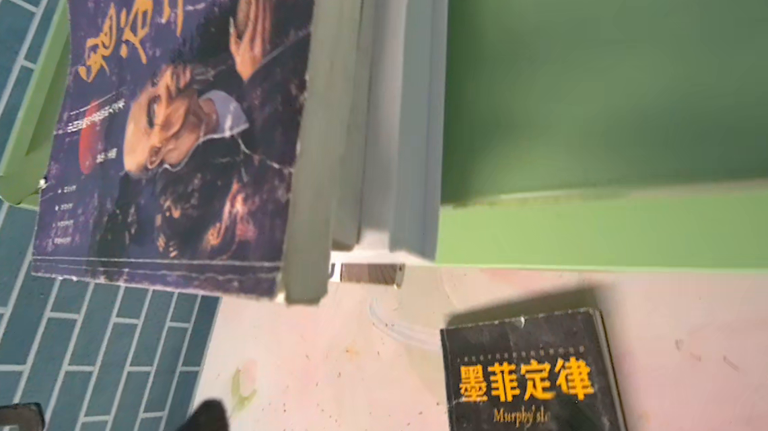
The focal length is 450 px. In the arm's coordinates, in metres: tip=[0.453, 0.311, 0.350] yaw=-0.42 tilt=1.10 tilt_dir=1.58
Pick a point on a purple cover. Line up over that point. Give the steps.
Purple cover: pixel (196, 101)
Where the gripper would land: (665, 409)
Error right in the picture ~ -0.065 m
Error up in the picture ~ 0.092 m
Picture right, in the arm's axes = (cos(yaw), sin(yaw)) = (cos(-0.42), sin(-0.42)) = (0.913, -0.408)
Picture up, in the arm's axes = (-sin(yaw), cos(yaw)) = (0.408, 0.913)
Move = error right * picture right + error up * picture up = -0.065 * (0.913, -0.408) + 0.092 * (0.408, 0.913) = (-0.022, 0.111) m
New position = tip + move = (0.453, 0.311) + (-0.022, 0.111) = (0.431, 0.422) m
Length of the move = sqrt((-0.022)**2 + 0.111**2) = 0.113 m
Lined up to begin with (within 0.02 m)? 0.113 >= 0.02, so no
